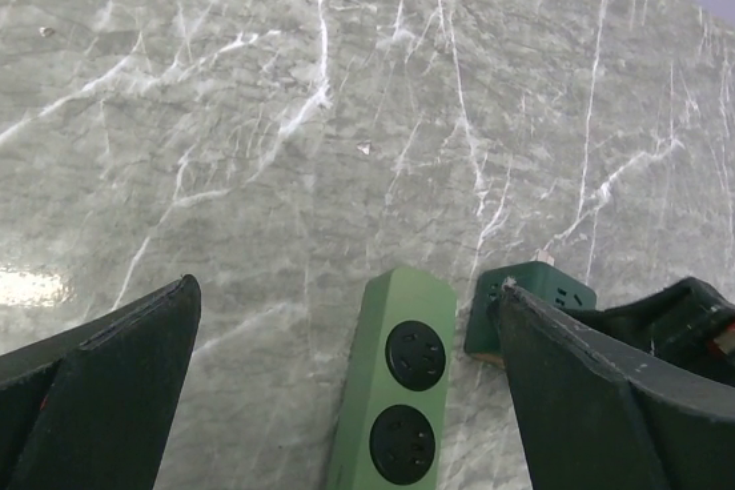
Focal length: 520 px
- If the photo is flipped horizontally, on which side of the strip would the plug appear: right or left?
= left
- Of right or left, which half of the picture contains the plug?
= right
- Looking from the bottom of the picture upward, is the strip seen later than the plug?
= no
